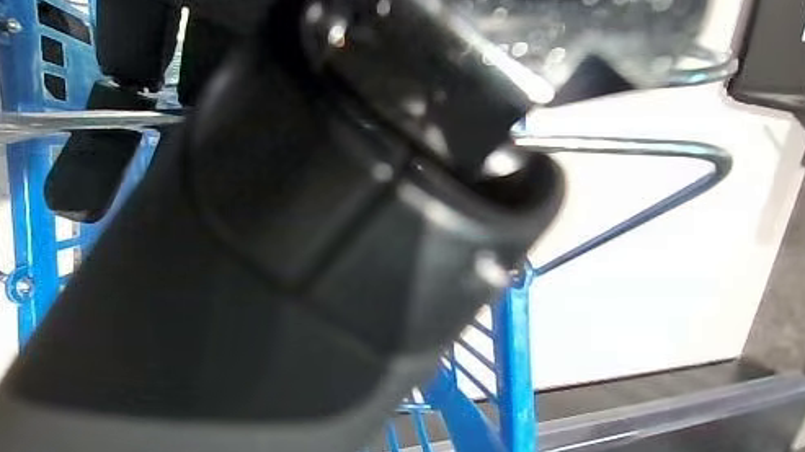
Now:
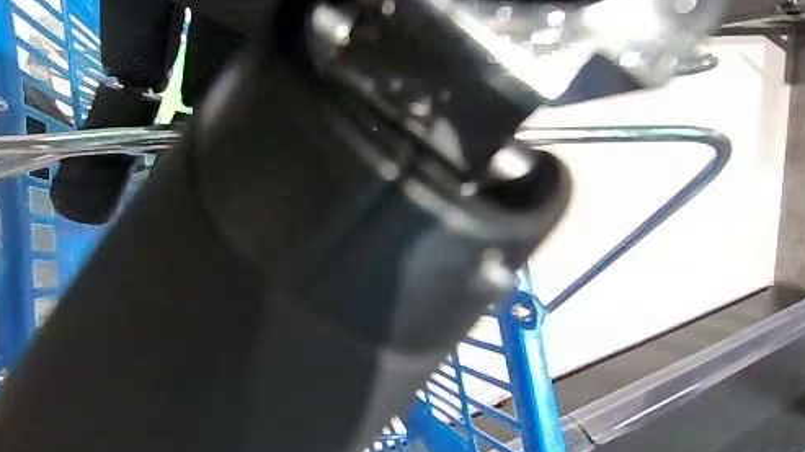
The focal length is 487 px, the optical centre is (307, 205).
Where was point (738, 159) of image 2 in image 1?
[736, 228]
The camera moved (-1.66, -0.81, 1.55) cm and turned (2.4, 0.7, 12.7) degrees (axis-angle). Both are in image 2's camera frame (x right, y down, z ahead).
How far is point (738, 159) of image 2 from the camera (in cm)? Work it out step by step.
Match in image 1: (736, 228)
Lens distortion: small
Corrected for the turn = (736, 228) rotated by (-2.4, -0.7, -12.7) degrees = (722, 155)
Shift in x = 722 - 738 = -16 px
Pixels from centre = 722 - 307 = 415 px
Depth = (focal length * move right - pixels from centre * move ahead) / shift = (487 * (-1.66) - 415 * 1.55) / (-16) = (-808.42 - 643.25) / (-16) = -1451.67 / (-16) = 90.7 cm
